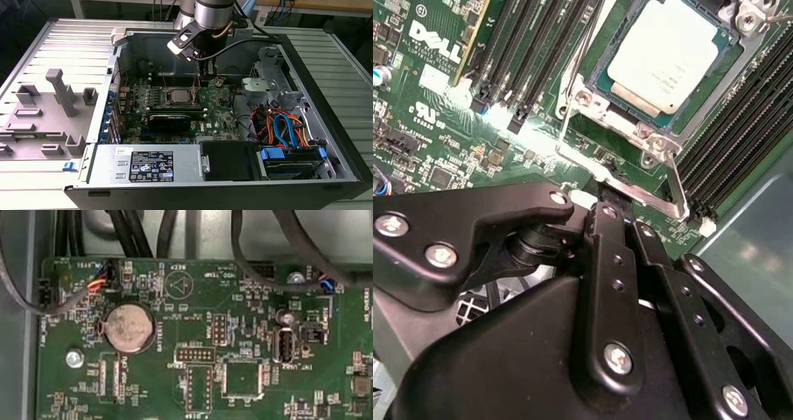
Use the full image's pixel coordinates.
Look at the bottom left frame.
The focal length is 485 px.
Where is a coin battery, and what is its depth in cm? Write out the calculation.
Pixel: (129, 327)
Endpoints: (111, 310), (146, 345)
Size in the image = √((146 - 111)² + (345 - 310)²) = 49 px
Physical size ≈ 2.1 cm
Depth = focal length × physical size / size in the image = 485 × 2.1 / 49 = 20.8 cm
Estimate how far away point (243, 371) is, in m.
0.208
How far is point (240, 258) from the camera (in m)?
0.208
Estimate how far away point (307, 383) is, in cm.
20.8
